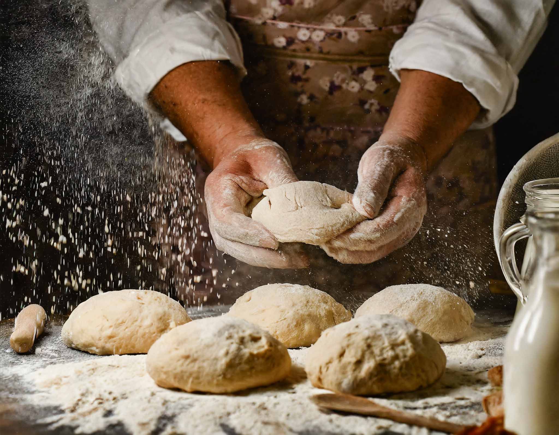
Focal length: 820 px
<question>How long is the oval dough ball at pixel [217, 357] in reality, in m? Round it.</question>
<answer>0.12 m.</answer>
